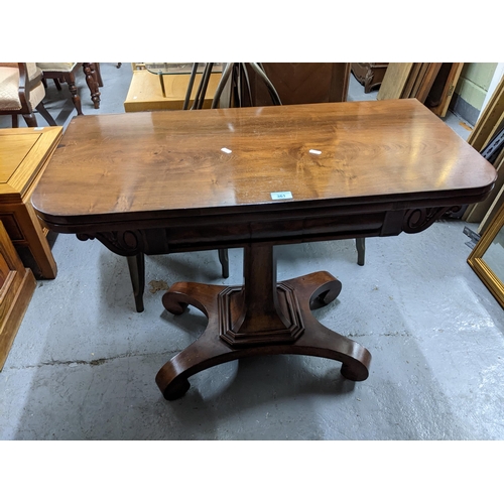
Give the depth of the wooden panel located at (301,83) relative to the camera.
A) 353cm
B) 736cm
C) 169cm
C
